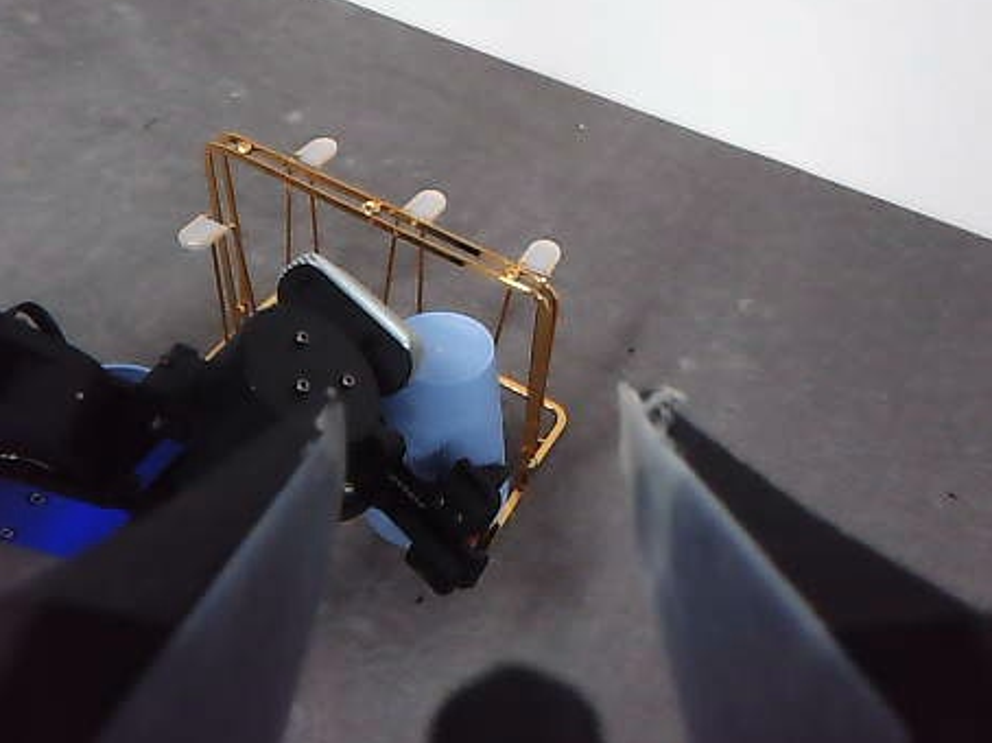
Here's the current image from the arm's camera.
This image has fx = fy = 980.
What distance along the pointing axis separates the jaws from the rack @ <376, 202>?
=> 14.9 inches
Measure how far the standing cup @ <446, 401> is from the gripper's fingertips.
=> 13.9 inches
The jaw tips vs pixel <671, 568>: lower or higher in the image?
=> higher
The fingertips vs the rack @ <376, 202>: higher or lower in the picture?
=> lower
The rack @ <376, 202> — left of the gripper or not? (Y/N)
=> Y
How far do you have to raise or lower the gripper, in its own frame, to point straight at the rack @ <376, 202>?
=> down by 4.0 inches
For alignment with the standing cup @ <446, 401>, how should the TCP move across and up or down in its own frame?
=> left by 1.1 inches, then down by 7.0 inches
